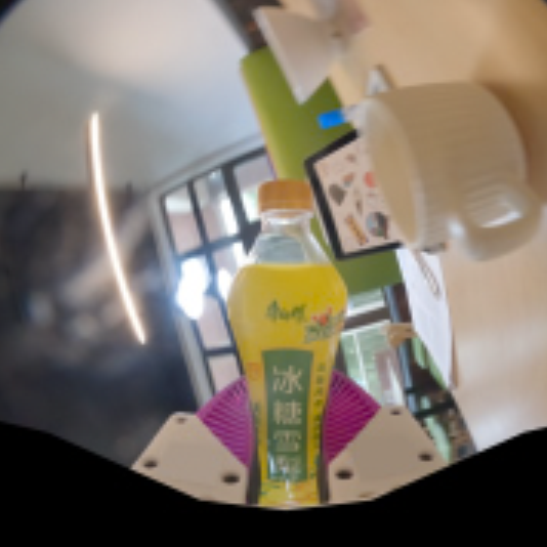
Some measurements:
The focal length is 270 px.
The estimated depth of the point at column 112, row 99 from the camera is 107cm.
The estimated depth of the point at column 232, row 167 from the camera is 301cm.
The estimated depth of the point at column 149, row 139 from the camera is 174cm.
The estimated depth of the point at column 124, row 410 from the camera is 215cm.
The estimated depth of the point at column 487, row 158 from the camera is 8cm.
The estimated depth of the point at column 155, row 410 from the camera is 257cm.
